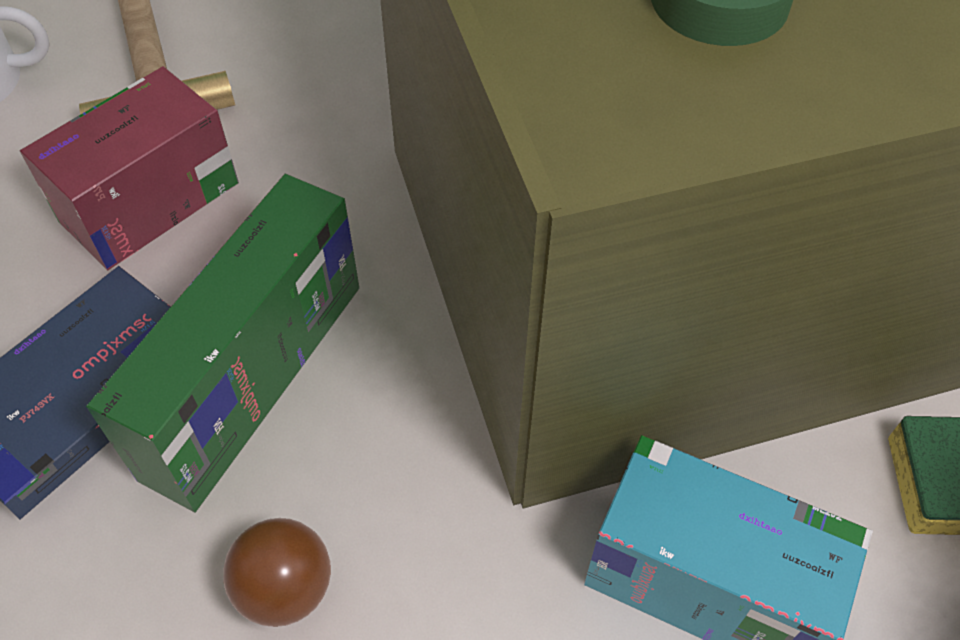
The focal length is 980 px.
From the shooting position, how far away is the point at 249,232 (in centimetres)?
57.5

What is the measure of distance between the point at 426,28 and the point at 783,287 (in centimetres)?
21.5

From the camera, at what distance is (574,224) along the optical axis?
366mm

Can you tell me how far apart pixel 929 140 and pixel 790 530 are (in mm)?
205

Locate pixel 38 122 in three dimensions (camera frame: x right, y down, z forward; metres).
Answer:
(-0.339, -0.152, 0.755)

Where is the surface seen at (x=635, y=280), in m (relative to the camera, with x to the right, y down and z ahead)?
(0.065, -0.016, 0.410)

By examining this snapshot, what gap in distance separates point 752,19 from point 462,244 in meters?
0.200

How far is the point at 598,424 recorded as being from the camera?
0.515 meters

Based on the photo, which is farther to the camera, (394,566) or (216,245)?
(216,245)

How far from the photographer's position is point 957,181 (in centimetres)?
42.0

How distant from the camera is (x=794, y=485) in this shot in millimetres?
589

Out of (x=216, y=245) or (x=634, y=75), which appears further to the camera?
(x=216, y=245)

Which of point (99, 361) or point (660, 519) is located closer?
point (660, 519)

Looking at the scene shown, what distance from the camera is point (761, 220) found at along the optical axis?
40.0 cm

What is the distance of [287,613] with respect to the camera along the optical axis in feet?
1.666

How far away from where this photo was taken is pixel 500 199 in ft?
1.364

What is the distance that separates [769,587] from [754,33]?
0.848 ft

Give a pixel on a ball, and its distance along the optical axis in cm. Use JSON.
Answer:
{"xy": [277, 572], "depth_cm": 50.2}
